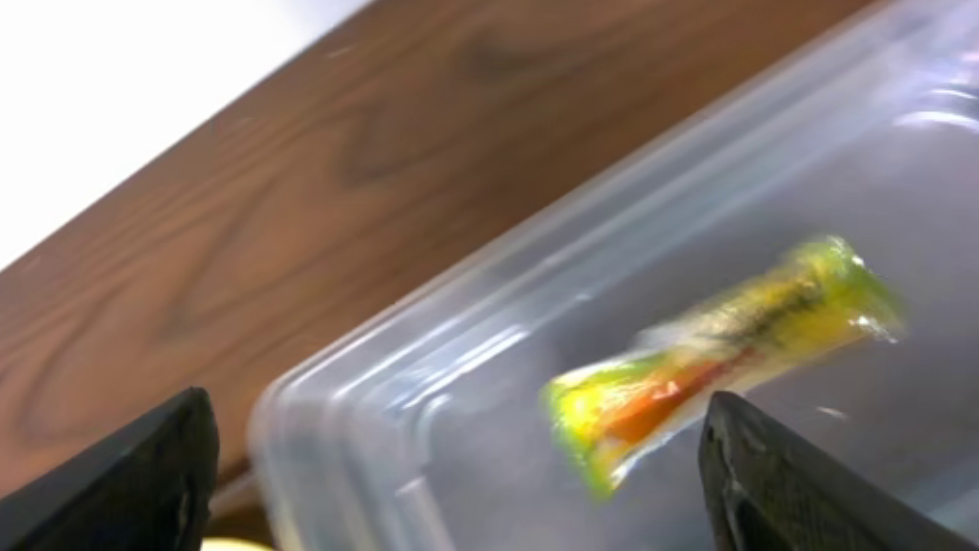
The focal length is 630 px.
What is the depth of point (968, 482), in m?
0.23
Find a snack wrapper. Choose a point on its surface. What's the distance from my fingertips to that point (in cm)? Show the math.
Where the fingertips would meet: pixel (449, 446), depth ≈ 9.5 cm
Snack wrapper: pixel (818, 303), depth ≈ 25.0 cm
Forward = object depth − fingertip depth = 25.0 − 9.5 = 15.5 cm
Right of the fingertips ≈ 14.8 cm
Down from the fingertips ≈ 0.0 cm
Distance = √(forward² + right² + down²) = √(15.5² + 14.8² + 0.0²) = 21.4 cm
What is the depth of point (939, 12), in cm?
20.9
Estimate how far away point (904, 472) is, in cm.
23.6
